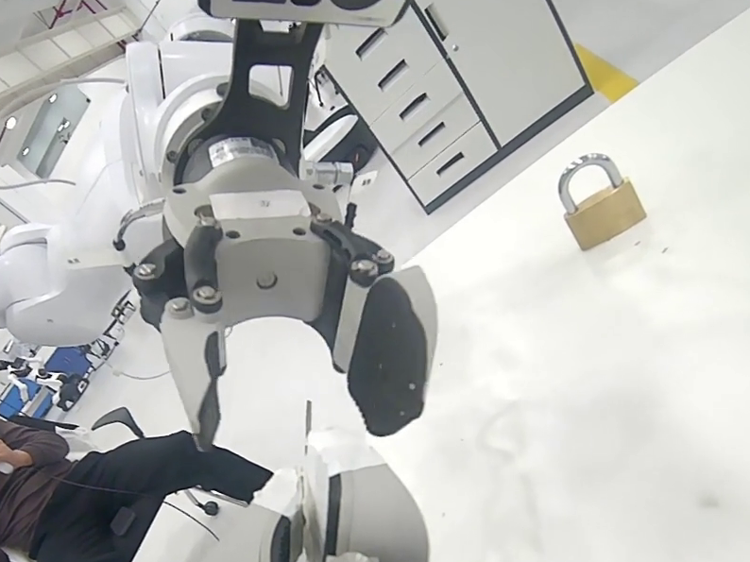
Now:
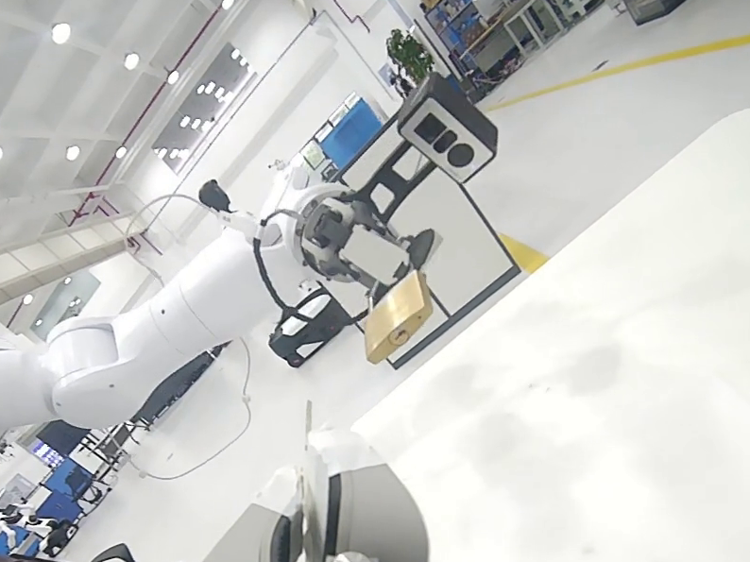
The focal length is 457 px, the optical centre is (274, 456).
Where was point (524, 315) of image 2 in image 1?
[637, 137]
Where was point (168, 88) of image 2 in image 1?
out of view
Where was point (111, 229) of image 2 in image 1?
[99, 30]
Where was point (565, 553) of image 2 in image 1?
[668, 494]
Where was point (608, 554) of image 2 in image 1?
[736, 508]
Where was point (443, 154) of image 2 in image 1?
out of view
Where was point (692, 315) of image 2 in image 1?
out of view
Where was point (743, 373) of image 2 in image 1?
out of view
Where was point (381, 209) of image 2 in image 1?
out of view
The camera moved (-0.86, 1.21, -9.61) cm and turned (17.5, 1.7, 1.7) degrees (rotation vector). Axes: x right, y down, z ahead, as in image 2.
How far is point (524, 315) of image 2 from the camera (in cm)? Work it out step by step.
In image 1: (637, 137)
Lens distortion: too large to triangulate
Depth by eye: about 52.4 cm
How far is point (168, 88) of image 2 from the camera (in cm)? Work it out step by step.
In image 1: out of view, so can't triangulate
Depth by eye: about 533.0 cm
